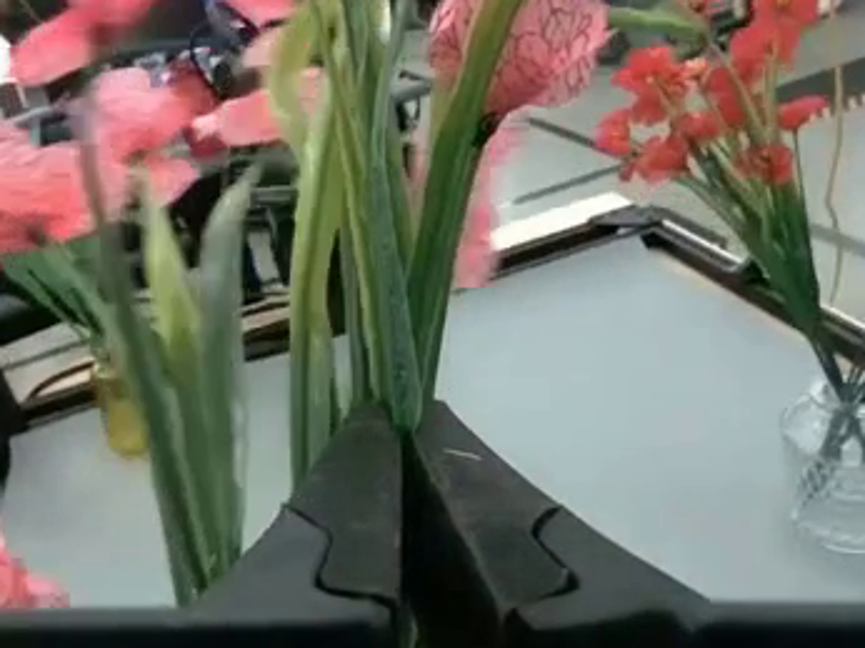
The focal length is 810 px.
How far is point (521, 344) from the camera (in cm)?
81.4
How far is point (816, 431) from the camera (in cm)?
47.9
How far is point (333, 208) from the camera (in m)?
0.13
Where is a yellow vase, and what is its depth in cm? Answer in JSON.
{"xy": [113, 421], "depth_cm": 79.4}
